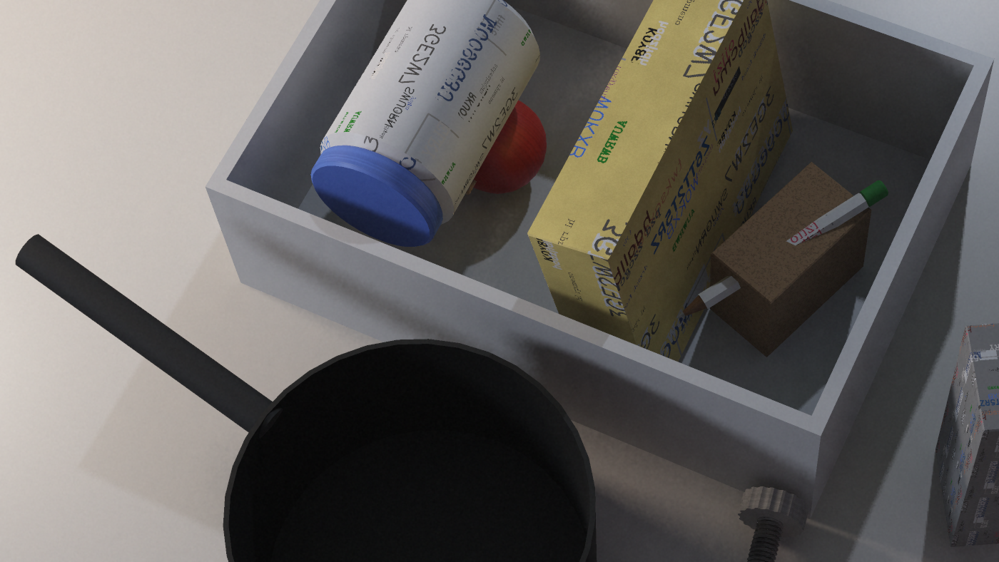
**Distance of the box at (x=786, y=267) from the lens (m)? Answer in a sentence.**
It's roughly 1.32 m from the lens.

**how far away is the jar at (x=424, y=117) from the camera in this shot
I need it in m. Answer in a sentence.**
I'd estimate 1.30 m.

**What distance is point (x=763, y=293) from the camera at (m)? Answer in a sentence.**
I'd say 1.32 m.

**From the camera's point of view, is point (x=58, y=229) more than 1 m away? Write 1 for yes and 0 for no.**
1

